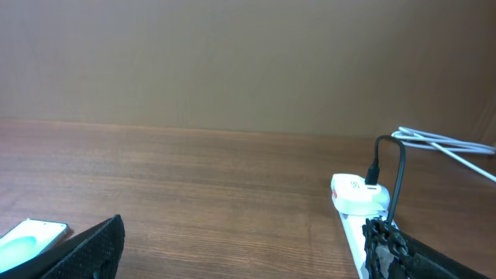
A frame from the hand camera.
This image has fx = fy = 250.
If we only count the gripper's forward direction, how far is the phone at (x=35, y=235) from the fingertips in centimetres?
16.2 centimeters

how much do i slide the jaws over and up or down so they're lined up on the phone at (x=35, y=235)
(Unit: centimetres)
left: 26.7 centimeters, then down: 17.0 centimeters

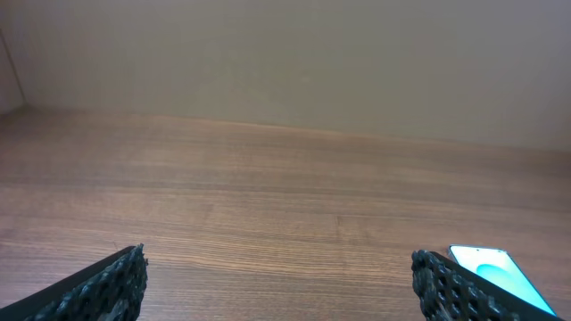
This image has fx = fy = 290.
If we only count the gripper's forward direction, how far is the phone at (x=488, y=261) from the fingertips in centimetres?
17.3 centimeters

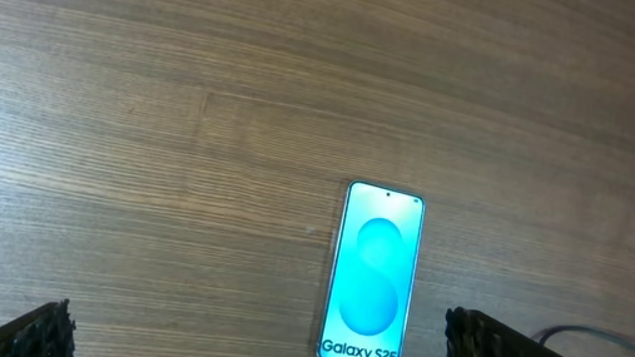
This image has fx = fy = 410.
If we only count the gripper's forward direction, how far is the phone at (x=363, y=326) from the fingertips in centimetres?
17.0 centimeters

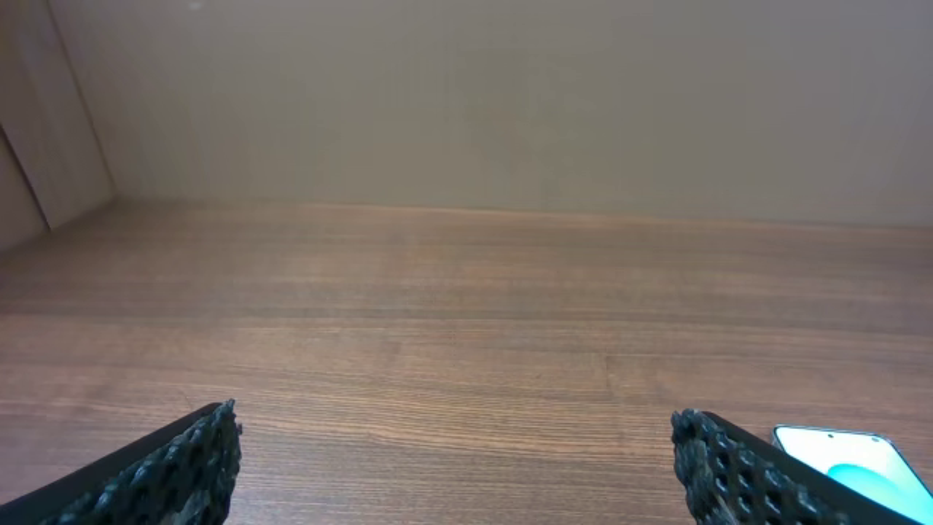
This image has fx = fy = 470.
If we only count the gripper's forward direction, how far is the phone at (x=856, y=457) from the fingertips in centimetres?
13.5 centimeters

